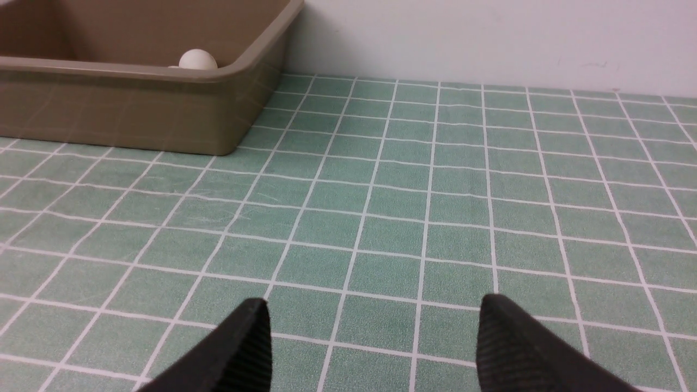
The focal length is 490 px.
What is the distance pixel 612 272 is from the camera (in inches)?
13.19

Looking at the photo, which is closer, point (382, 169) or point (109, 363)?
point (109, 363)

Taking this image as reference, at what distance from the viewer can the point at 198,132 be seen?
1.374ft

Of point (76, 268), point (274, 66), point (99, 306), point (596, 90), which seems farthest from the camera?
point (596, 90)

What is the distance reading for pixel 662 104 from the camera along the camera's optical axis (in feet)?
1.760

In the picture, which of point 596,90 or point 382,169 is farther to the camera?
point 596,90

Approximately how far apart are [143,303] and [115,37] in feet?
1.297

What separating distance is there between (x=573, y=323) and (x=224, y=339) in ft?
0.867

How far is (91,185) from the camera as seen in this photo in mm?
406

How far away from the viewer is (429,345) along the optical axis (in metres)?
0.286

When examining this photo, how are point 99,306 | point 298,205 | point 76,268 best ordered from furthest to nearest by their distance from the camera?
point 298,205 → point 76,268 → point 99,306

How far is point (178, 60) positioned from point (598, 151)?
463 millimetres

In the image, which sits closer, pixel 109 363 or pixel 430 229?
pixel 109 363

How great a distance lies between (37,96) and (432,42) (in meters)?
0.386

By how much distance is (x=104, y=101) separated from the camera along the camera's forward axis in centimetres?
40.6

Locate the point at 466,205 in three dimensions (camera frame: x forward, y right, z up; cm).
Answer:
(39.0, 8.5, 0.0)

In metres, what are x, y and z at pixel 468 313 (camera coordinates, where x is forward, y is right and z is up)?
(0.304, 0.067, -0.067)

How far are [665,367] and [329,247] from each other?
0.214m

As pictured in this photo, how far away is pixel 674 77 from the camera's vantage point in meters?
0.538

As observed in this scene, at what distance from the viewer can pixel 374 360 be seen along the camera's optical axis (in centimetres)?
27.8

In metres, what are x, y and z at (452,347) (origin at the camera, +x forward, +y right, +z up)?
(0.285, 0.054, -0.082)

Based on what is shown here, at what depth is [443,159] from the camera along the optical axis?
44.3 cm

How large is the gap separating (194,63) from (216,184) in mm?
186
